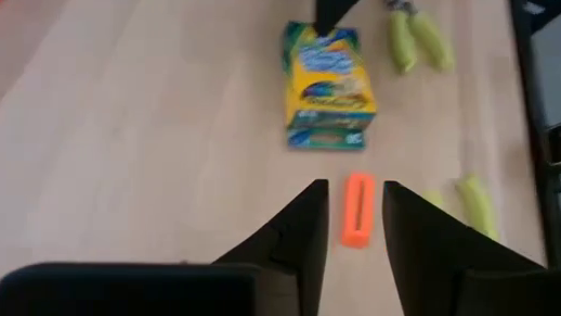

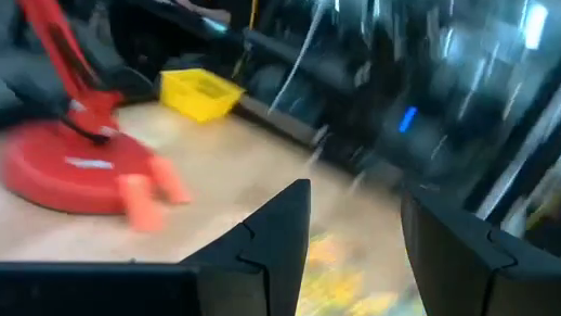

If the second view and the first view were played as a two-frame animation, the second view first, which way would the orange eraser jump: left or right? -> right
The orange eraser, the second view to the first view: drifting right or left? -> right
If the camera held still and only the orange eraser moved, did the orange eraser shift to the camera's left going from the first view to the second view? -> yes
